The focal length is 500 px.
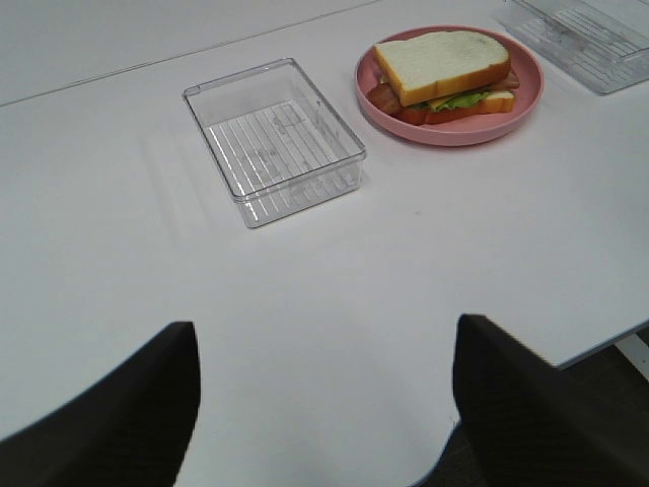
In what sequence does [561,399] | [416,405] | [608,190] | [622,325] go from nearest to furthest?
[561,399] → [416,405] → [622,325] → [608,190]

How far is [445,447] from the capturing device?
0.337 m

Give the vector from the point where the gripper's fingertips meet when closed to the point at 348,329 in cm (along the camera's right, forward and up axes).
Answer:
(2.0, 27.9, -5.5)

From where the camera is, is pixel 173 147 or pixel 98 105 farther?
pixel 98 105

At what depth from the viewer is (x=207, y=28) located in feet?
2.403

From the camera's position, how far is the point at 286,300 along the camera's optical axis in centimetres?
42.0

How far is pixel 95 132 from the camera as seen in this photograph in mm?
587

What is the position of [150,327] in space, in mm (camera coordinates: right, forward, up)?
(-141, 412, -87)

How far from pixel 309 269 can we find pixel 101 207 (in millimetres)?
227

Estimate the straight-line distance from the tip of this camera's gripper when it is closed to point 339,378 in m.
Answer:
0.267

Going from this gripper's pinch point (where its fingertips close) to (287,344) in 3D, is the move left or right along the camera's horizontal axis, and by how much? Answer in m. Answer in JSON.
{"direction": "left", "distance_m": 0.028}

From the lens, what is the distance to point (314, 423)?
1.157 feet

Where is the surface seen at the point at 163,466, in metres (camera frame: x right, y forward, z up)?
(-0.031, 0.097, -0.047)

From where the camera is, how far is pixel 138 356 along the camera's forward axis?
9.8 cm

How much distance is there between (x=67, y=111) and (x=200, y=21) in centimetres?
24.5

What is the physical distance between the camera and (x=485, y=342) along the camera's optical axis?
0.102 metres

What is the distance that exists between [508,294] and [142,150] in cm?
40.7

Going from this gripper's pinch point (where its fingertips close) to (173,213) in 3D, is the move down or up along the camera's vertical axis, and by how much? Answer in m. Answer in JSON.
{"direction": "up", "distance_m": 0.039}

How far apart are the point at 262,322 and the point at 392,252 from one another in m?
0.131

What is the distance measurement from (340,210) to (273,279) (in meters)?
0.099

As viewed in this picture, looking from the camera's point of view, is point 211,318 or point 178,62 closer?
point 211,318

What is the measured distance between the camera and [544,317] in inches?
15.63

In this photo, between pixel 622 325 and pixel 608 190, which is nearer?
pixel 622 325

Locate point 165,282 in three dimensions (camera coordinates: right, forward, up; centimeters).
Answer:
(-13.8, 44.0, -5.4)

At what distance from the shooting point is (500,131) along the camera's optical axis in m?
0.518

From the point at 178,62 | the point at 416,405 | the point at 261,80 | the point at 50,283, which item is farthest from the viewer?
the point at 178,62

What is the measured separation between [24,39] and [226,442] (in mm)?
687
